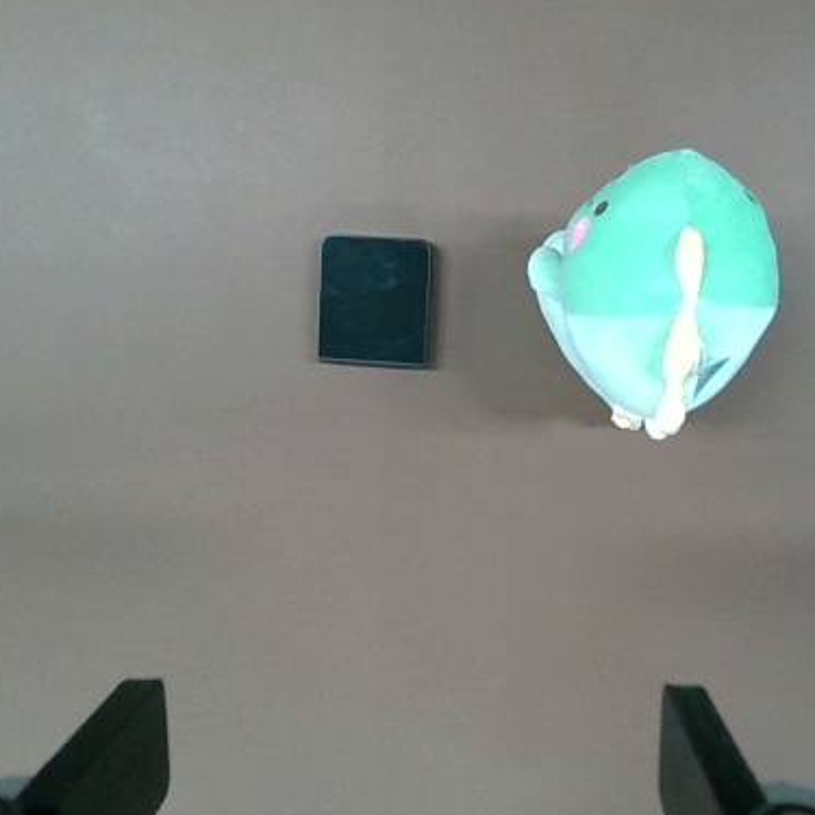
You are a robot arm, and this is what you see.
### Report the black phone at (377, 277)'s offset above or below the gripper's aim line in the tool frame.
up 9.4 centimeters

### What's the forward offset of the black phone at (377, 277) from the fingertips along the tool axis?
around 40.2 centimeters

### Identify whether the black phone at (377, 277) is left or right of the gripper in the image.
left

